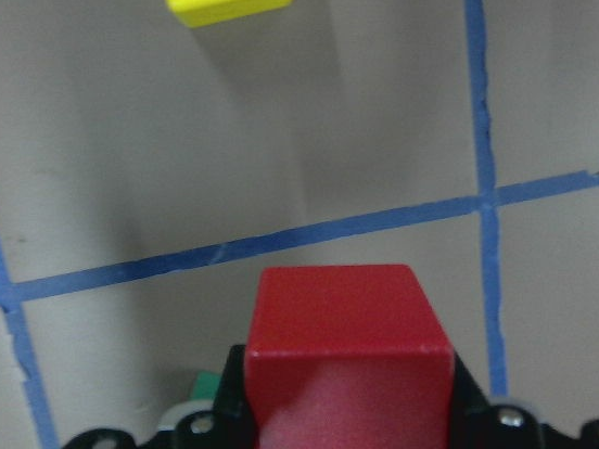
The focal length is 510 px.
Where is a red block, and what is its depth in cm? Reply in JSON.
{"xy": [348, 359], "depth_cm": 12.3}
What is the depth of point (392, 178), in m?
0.254
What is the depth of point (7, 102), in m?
0.228
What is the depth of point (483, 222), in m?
0.266
